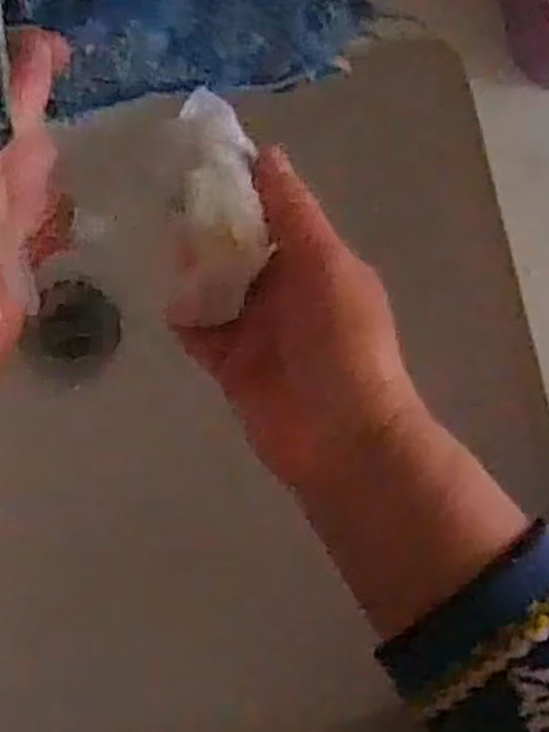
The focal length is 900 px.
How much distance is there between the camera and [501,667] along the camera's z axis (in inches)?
11.55

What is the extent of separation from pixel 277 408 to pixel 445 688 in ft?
0.365

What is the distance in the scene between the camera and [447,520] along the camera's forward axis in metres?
0.298

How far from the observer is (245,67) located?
40.4cm

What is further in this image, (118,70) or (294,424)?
(118,70)

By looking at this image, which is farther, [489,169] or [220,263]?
[489,169]

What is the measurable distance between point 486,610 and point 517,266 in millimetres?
177

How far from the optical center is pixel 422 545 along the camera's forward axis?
0.996 ft

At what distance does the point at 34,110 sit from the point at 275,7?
0.449ft

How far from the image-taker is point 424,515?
302 mm

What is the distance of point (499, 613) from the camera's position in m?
0.294

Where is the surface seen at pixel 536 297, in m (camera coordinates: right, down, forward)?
(0.122, -0.032, 0.410)

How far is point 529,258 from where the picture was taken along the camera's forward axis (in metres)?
0.412

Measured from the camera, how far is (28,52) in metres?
0.325

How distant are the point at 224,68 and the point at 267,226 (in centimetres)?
11.1

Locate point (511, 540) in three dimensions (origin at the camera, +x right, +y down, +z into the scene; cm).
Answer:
(8.0, 5.8, 30.1)

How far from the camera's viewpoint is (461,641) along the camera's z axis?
300 millimetres

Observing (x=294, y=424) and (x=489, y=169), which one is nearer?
(x=294, y=424)

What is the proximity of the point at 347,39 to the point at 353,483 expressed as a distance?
21.5 cm

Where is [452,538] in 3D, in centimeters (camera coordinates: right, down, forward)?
(5.9, 5.7, 29.8)

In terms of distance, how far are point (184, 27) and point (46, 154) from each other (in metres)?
0.107
